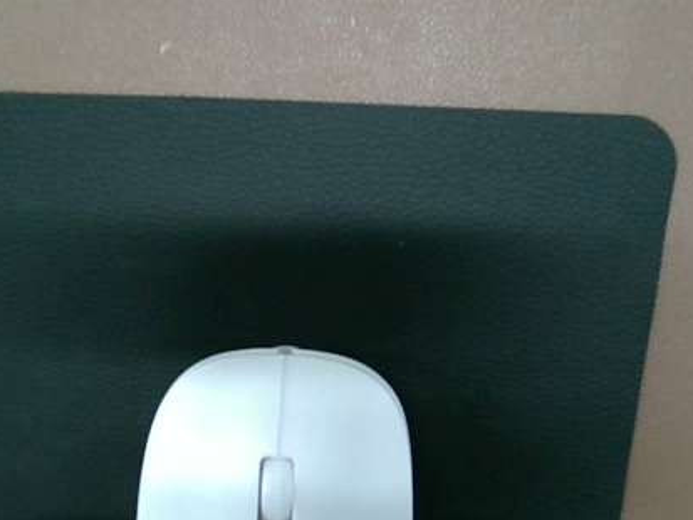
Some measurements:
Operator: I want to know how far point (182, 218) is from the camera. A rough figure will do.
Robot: 143 mm
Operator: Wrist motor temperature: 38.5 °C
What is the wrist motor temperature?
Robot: The wrist motor temperature is 38.5 °C.
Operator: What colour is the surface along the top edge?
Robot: It is light brown.
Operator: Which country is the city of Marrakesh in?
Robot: Morocco
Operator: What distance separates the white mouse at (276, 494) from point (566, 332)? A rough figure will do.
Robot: 74 mm
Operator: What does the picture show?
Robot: A white computer mouse rests on a dark, leather-textured mat with rounded corners, on a light brown surface.
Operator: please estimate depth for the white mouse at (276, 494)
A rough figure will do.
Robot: 125 mm
